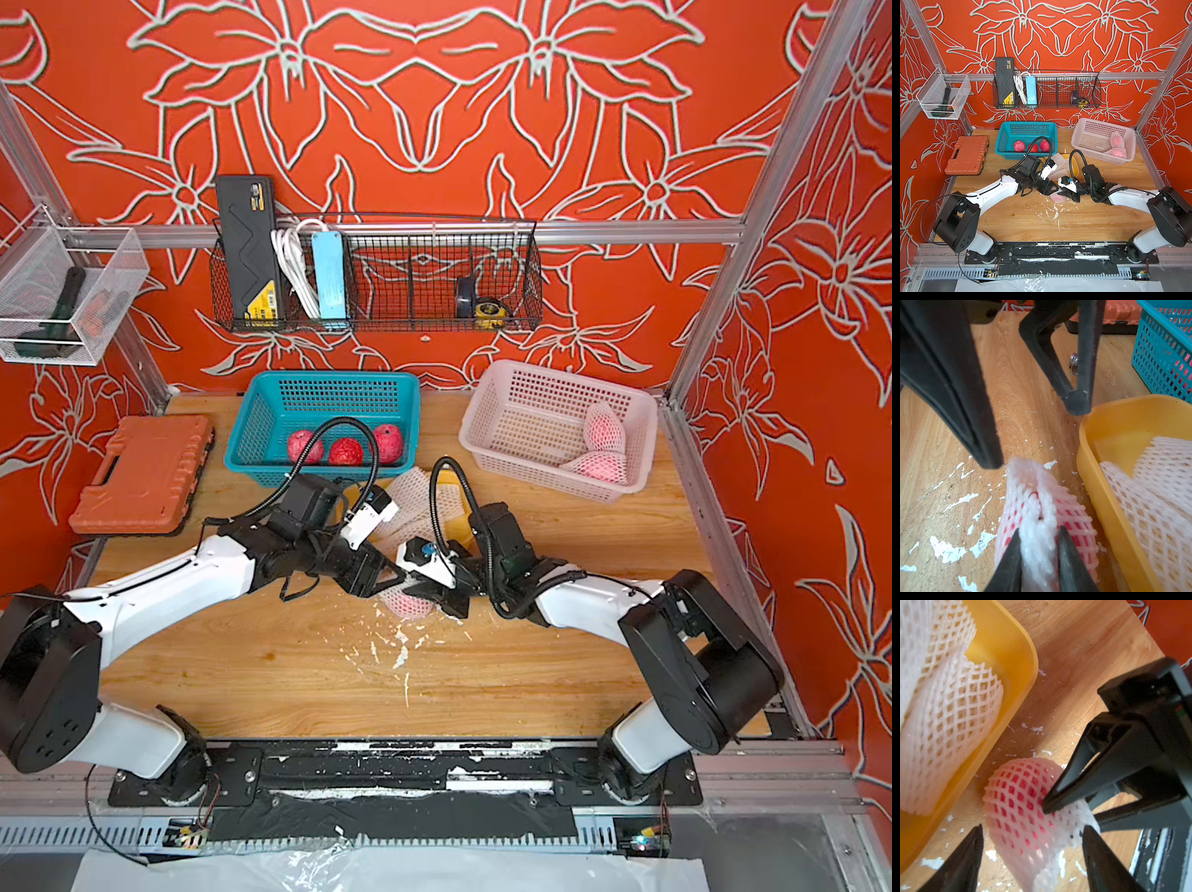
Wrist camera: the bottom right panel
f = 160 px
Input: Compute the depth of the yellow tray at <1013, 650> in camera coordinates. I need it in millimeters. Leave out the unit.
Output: 186
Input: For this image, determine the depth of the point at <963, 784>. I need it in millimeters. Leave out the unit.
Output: 116
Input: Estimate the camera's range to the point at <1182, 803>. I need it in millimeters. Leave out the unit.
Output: 99
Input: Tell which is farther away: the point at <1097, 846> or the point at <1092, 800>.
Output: point at <1092, 800>
